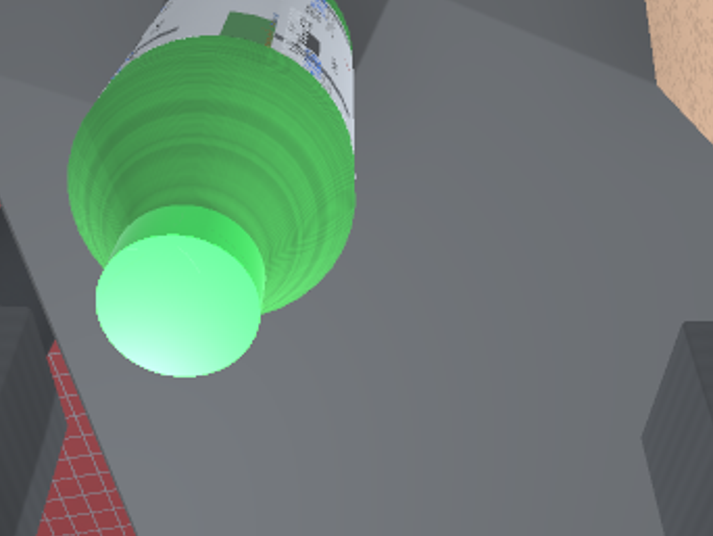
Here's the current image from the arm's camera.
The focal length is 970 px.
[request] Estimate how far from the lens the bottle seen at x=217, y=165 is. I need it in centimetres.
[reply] About 19.4 centimetres
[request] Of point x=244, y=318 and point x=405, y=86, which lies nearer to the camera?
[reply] Point x=244, y=318
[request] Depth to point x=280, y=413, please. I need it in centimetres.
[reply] About 39.5 centimetres
